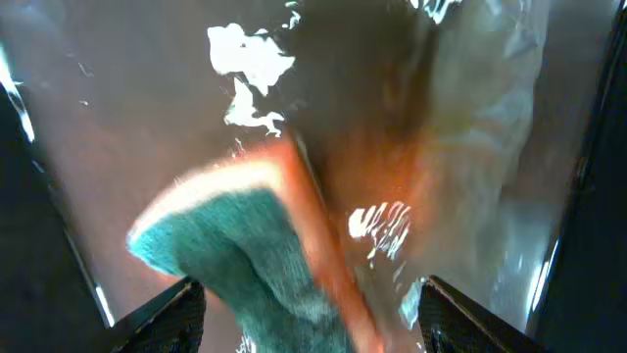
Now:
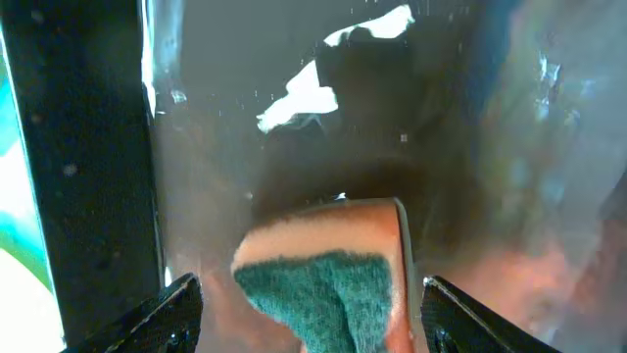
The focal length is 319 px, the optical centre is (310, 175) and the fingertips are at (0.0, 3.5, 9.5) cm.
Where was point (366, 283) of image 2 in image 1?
[254, 219]
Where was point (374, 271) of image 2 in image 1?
[260, 203]
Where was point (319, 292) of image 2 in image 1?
[212, 242]
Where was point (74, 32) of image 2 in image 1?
out of view
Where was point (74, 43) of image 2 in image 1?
out of view
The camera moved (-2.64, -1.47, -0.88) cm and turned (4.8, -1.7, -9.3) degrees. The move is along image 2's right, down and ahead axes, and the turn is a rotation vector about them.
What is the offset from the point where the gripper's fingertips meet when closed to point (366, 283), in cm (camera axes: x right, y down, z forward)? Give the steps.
Same point in image 1: (254, 219)
Lens distortion: small
Without the rotation = (254, 219) rotated by (-4.8, 1.7, 9.3) degrees = (254, 237)
Disparity in x = 254 - 366 = -112 px
Pixels from centre = 254 - 310 = -56 px
Depth = (focal length * move right - pixels from centre * move ahead) / disparity = (319 * (-2.64) - (-56) * (-0.88)) / (-112) = (-842.16 - 49.28) / (-112) = -891.44 / (-112) = 8.0 cm
Right of the camera = (x - centre x) * depth / focal length = (366 - 310) * 8.0 / 319 = 1.4 cm
Down from the camera = (y - centre y) * depth / focal length = (283 - 175) * 8.0 / 319 = 2.7 cm
Offset = (right, down, depth) - fingertips = (1.4, 2.7, 8.0) - (0.0, 3.5, 9.5) = (1.4, -0.8, -1.5) cm
If I closed now, would that point be between the fingertips? maybe
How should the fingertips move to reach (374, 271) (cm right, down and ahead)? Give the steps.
Same point in image 1: (260, 203)
Lens distortion: small
Without the rotation = (260, 203) rotated by (-4.8, 1.7, 9.3) degrees = (263, 222)
Disparity in x = 263 - 374 = -111 px
Pixels from centre = 263 - 310 = -47 px
Depth = (focal length * move right - pixels from centre * move ahead) / disparity = (319 * (-2.64) - (-47) * (-0.88)) / (-111) = (-842.16 - 41.36) / (-111) = -883.52 / (-111) = 8.0 cm
Right of the camera = (x - centre x) * depth / focal length = (374 - 310) * 8.0 / 319 = 1.6 cm
Down from the camera = (y - centre y) * depth / focal length = (271 - 175) * 8.0 / 319 = 2.4 cm
Offset = (right, down, depth) - fingertips = (1.6, 2.4, 8.0) - (0.0, 3.5, 9.5) = (1.6, -1.1, -1.5) cm
If I closed now, would that point be between the fingertips? maybe
